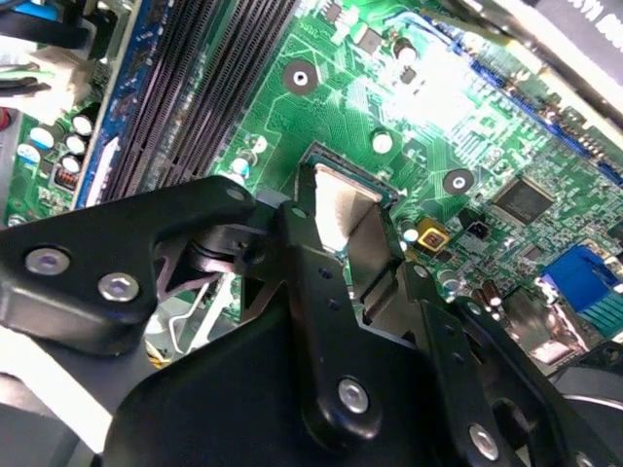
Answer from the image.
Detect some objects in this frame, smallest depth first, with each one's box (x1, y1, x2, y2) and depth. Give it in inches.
1. blue RAM module: [74, 0, 174, 208], 4.1 in
2. green motherboard: [5, 0, 623, 294], 5.6 in

